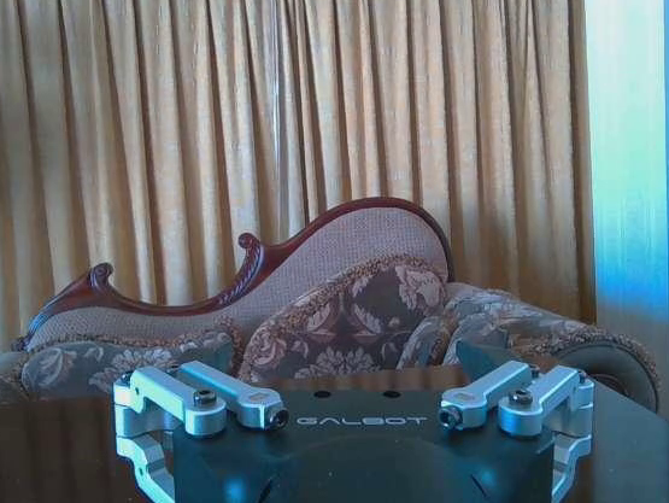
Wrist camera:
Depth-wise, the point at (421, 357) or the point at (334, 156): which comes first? The point at (421, 357)
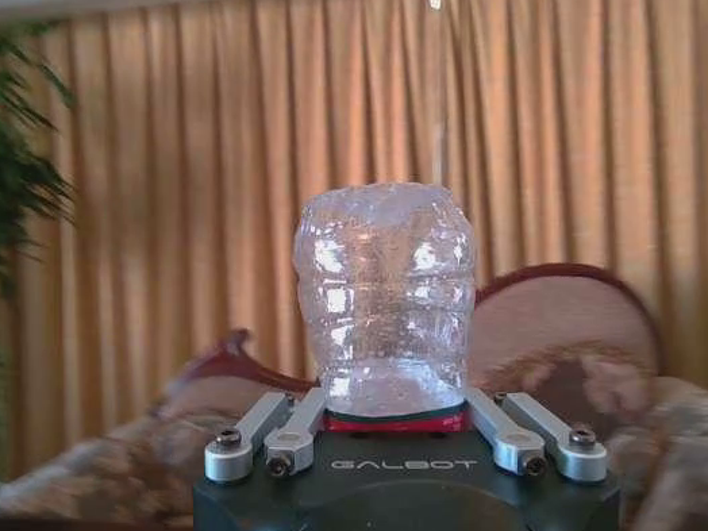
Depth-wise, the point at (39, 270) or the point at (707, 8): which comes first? The point at (707, 8)
